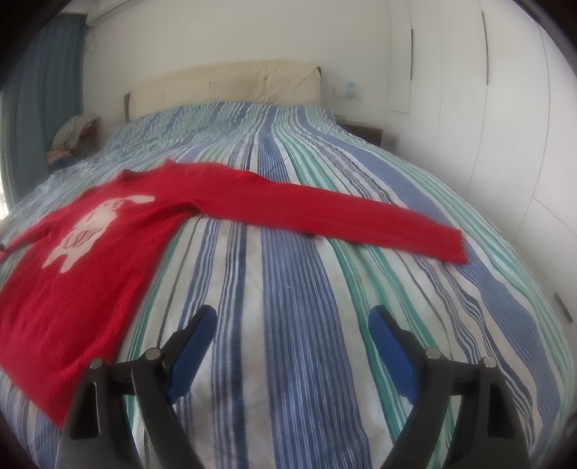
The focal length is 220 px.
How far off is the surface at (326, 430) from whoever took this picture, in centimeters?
8.7 cm.
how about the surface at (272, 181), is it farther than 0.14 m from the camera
Yep
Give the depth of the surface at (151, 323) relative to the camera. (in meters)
0.130 m, roughly.
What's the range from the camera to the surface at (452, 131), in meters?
Depth: 0.859 m.
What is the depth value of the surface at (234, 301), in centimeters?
Approximately 15.6 cm.
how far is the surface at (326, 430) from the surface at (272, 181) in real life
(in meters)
Close to 0.311 m.
